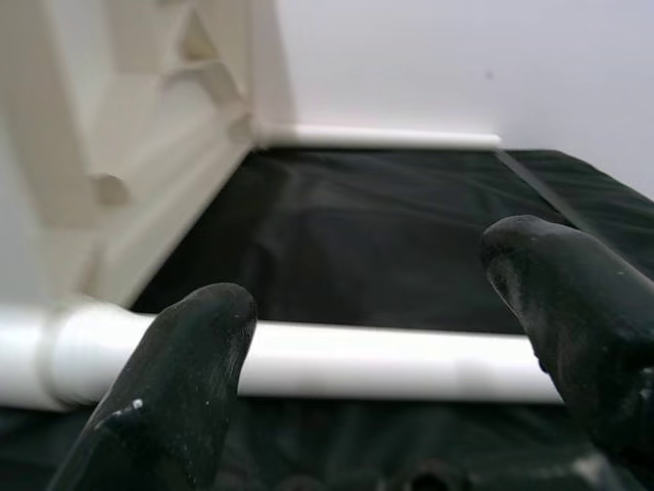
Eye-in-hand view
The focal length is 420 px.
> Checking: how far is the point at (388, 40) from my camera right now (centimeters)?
51.9 centimeters
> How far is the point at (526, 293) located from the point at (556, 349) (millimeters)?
13 millimeters
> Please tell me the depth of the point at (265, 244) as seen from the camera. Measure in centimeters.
32.6 centimeters
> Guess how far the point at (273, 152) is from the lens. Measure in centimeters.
54.2 centimeters
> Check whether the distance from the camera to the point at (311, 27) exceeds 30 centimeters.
yes
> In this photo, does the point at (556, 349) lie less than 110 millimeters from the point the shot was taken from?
yes
